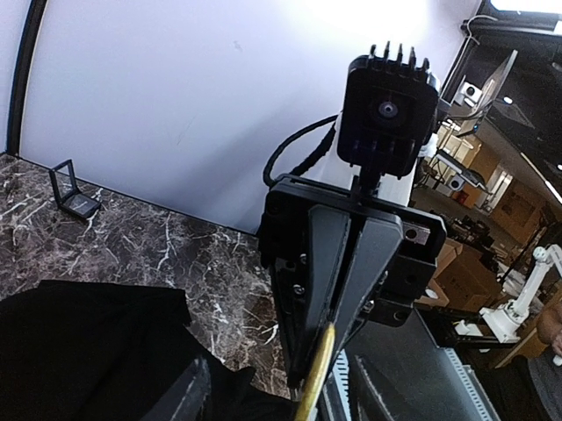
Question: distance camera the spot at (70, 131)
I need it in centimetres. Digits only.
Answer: 61.1

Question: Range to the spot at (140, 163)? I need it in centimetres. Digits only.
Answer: 67.5

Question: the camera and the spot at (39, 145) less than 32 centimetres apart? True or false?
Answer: false

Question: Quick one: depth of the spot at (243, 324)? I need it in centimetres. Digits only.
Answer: 47.2

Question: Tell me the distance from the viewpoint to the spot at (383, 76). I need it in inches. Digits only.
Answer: 3.7

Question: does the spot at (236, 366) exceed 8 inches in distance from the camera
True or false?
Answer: true

